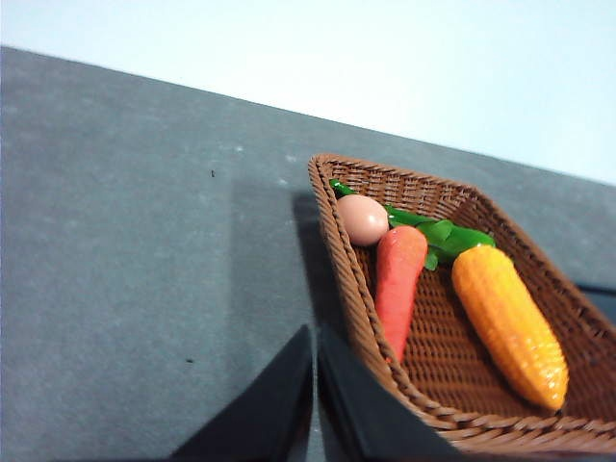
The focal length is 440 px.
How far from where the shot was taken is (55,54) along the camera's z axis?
667mm

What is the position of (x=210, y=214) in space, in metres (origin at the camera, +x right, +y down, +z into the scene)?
(-0.099, -0.017, 0.414)

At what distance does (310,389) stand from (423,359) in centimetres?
22.3

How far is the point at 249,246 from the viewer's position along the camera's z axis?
1.269 feet

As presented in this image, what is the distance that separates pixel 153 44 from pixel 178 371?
0.58 meters

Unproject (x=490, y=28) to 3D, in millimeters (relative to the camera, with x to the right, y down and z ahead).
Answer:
(292, -339, 733)

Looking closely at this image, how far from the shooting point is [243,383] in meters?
0.27

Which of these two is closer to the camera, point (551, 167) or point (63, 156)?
point (63, 156)

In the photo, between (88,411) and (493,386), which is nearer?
(88,411)

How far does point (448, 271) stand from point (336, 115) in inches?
17.65

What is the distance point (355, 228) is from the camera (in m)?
0.39

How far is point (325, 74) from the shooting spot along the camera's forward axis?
29.13 inches

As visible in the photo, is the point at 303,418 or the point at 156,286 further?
the point at 156,286

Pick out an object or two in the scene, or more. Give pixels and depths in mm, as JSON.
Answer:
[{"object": "corn", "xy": [509, 322], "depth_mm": 306}, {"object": "basket", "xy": [404, 386], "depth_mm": 206}, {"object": "carrot", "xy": [399, 283], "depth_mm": 319}]

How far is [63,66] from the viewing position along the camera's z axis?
63.9 cm

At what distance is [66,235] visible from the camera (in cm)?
33.3

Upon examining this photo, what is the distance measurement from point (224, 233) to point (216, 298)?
0.09 meters

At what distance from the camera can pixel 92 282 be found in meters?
0.30
